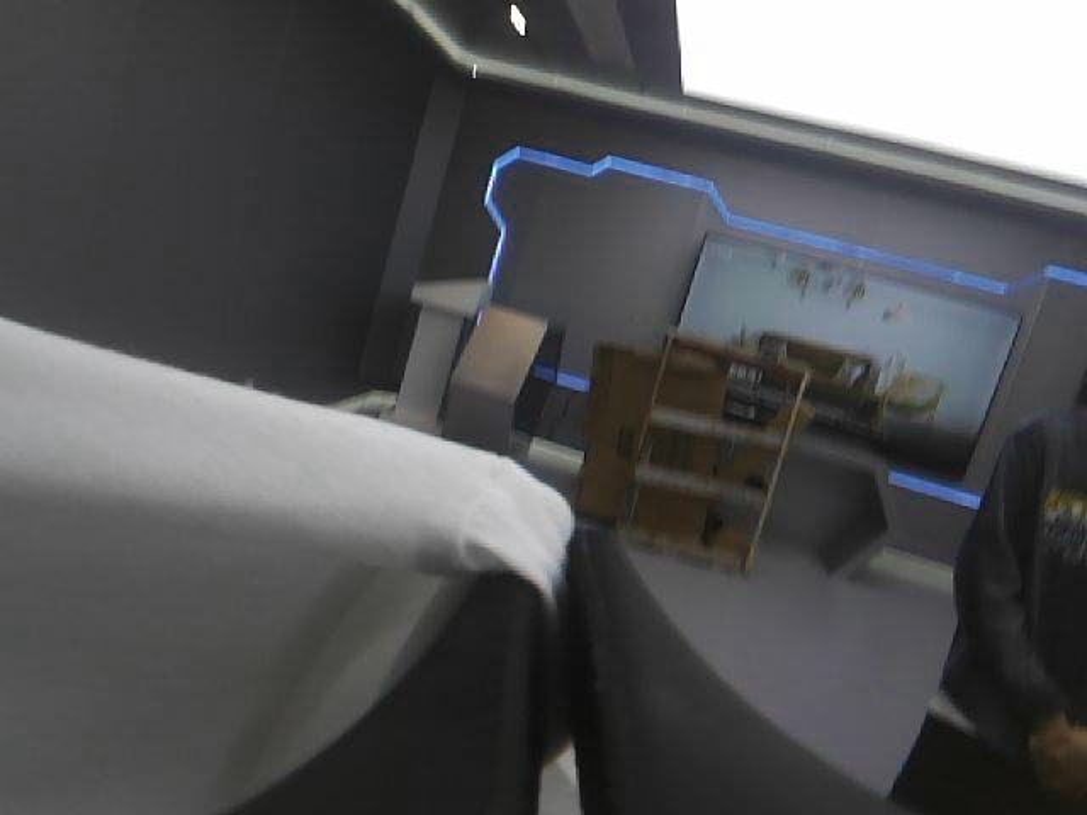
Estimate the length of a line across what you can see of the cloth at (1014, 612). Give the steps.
Actual size ≈ 50.5 cm
Edge pixels: (1014, 435), (1014, 753)
Size in pixels = 753 − 435 = 318 px
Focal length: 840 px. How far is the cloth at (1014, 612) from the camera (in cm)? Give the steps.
Distance = focal length × actual size ÷ size in pixels = 840 × 50.5 ÷ 318 = 133.4 cm
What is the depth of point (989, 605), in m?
1.343
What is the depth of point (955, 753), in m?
1.411
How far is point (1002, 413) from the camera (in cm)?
533.5
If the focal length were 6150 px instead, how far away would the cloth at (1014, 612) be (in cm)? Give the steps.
Distance = focal length × actual size ÷ size in pixels = 6150 × 50.5 ÷ 318 = 976.7 cm
